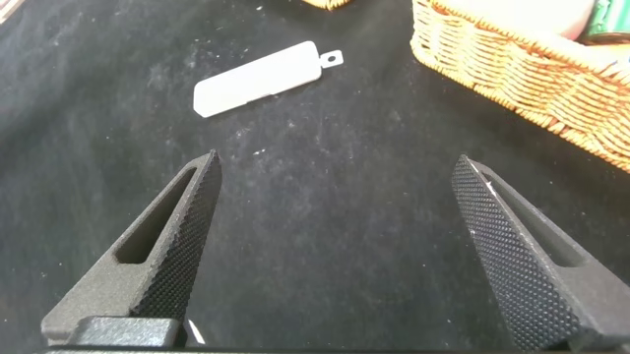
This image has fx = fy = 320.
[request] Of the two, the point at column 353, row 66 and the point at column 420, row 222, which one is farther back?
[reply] point at column 353, row 66
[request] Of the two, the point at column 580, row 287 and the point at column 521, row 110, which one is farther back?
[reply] point at column 521, row 110
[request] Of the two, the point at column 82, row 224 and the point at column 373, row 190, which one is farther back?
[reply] point at column 82, row 224
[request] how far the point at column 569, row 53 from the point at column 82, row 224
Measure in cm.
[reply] 40.1
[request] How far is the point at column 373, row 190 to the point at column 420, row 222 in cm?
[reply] 3.9
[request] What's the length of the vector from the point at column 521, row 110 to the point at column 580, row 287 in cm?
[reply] 17.0
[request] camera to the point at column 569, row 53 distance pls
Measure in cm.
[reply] 15.2
